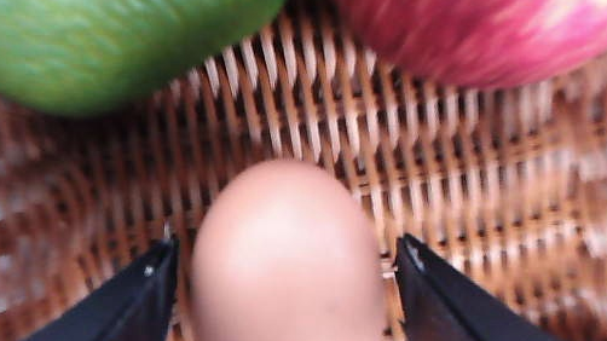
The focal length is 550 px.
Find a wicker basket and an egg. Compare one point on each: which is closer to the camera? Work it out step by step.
Wicker basket: pixel (533, 183), depth ≈ 14.8 cm
Egg: pixel (289, 285), depth ≈ 11.0 cm
Comparison: 11.0 < 14.8
Answer: egg
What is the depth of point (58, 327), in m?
0.086
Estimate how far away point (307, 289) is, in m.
0.110
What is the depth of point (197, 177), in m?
0.146
